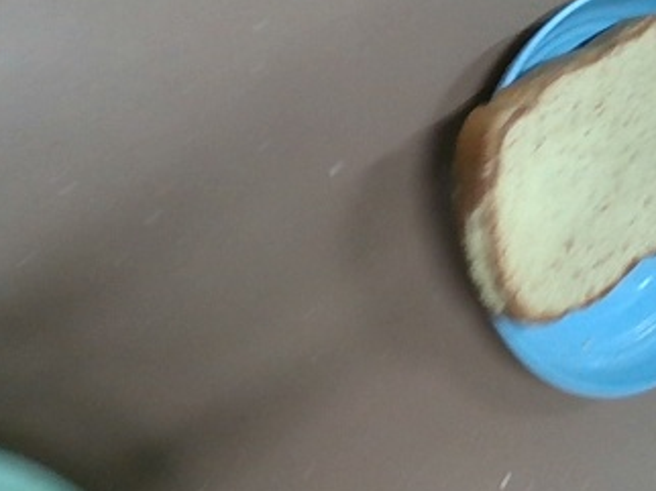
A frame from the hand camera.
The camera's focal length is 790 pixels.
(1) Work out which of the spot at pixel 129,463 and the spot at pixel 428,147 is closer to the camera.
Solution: the spot at pixel 129,463
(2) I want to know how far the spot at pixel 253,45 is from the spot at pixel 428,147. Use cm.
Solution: approx. 9.5 centimeters
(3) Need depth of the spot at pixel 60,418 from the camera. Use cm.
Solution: approx. 30.0 centimeters
